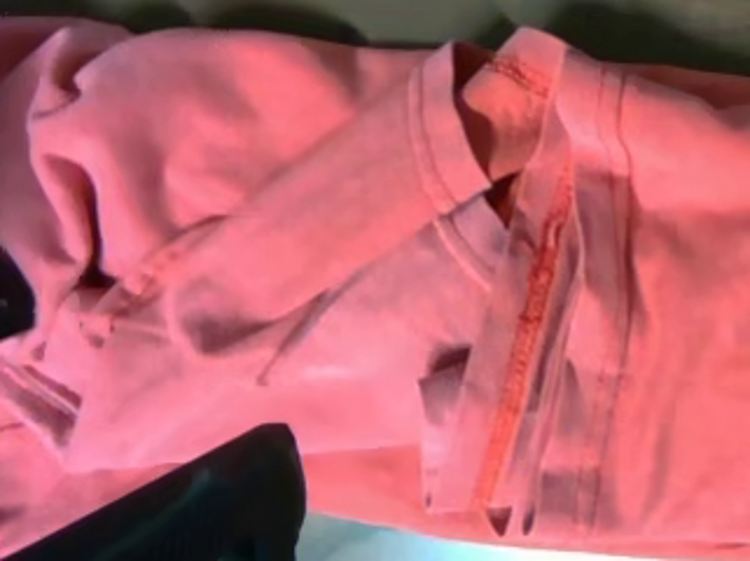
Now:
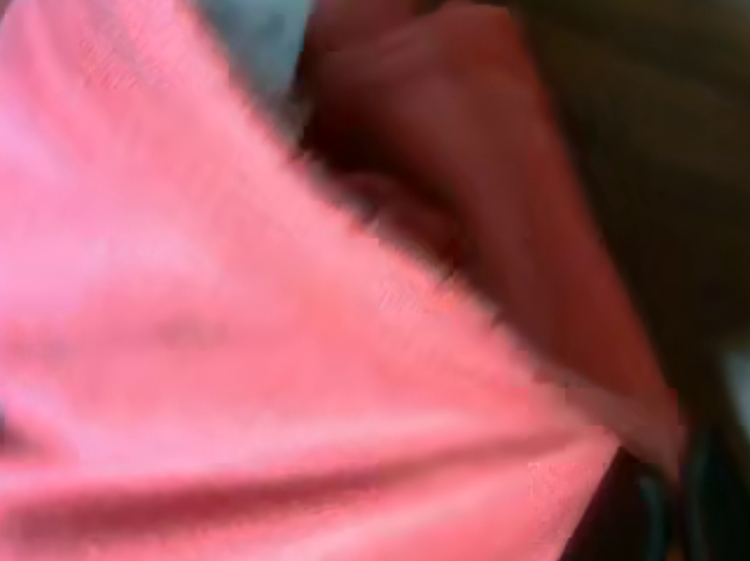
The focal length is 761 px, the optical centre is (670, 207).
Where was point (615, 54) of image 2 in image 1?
out of view
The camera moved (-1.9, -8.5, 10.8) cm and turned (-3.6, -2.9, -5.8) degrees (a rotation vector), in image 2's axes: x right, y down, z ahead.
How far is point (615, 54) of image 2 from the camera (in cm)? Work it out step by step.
In image 1: out of view, so can't triangulate
Estimated depth ≈ 14.4 cm
